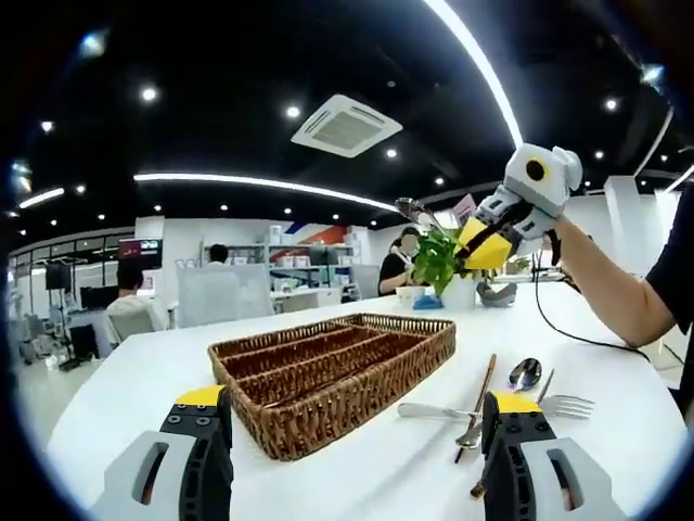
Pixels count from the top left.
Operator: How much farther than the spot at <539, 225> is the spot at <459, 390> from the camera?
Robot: 3.9 centimetres
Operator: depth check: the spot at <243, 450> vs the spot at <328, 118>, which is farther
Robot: The spot at <328, 118>
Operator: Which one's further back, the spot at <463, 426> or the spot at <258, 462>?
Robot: The spot at <463, 426>
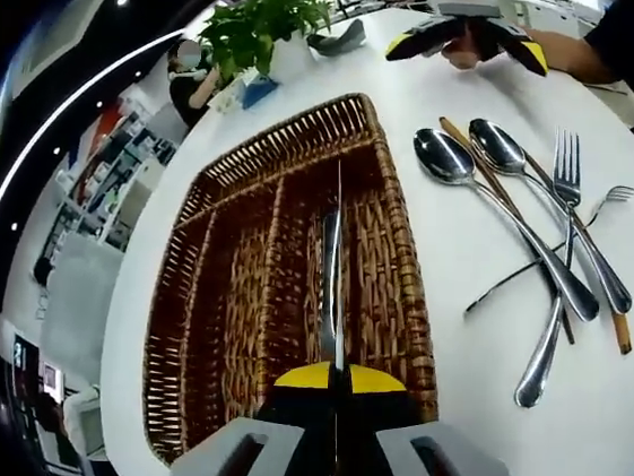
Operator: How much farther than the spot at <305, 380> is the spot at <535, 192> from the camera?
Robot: 3.3 centimetres
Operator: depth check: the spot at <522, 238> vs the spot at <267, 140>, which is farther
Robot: The spot at <267, 140>
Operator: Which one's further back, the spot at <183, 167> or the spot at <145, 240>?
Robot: The spot at <183, 167>
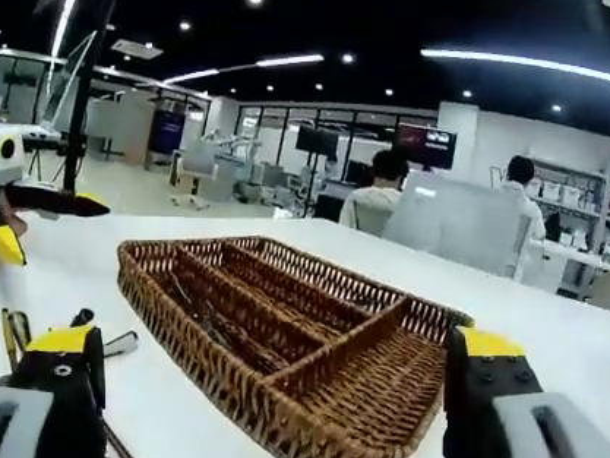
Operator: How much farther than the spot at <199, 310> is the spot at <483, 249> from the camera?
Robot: 53.7 centimetres
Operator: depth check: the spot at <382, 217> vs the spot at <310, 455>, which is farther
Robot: The spot at <382, 217>
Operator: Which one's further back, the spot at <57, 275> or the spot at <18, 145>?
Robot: The spot at <57, 275>
